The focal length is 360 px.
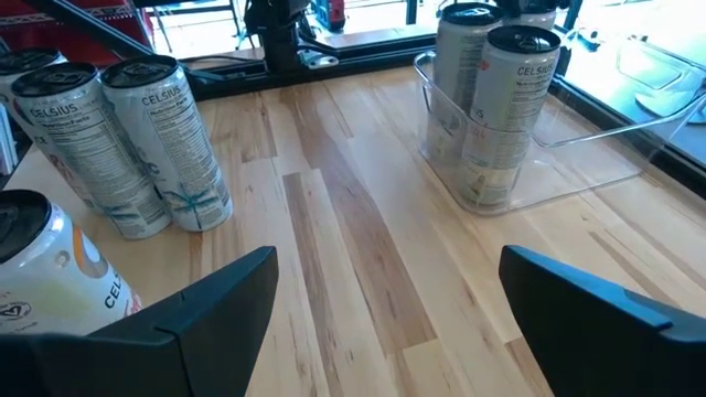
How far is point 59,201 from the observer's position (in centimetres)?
39.5

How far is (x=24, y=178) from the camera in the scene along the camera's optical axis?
1.400ft

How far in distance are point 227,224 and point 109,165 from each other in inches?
4.48

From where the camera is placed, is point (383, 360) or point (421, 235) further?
point (421, 235)

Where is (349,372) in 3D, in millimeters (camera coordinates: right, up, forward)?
(-8, -123, 255)

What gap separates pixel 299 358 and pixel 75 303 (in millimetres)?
147

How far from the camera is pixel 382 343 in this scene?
0.882 feet

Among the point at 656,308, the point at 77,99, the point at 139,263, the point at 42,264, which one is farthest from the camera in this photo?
the point at 139,263

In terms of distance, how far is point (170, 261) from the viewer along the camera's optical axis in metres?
0.33

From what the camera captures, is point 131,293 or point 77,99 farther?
point 77,99

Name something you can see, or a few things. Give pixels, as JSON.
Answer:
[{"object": "clear bin", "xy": [563, 174]}]

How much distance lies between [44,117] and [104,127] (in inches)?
1.37

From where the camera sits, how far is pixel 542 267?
87 mm

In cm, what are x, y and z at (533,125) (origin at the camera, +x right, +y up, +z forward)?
(14.4, 6.1, 29.6)

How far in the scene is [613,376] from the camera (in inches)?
2.60

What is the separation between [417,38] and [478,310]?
0.53m

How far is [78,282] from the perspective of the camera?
168mm

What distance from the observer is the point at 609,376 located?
0.220 ft
